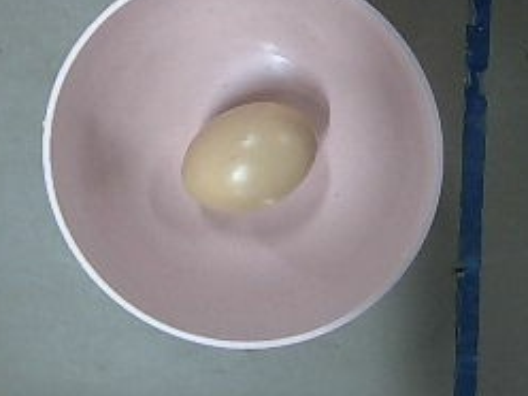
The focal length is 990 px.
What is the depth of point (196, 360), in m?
0.46
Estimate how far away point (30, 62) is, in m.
0.43
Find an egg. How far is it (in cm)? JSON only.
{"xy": [250, 156], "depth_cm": 39.9}
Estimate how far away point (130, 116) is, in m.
0.42
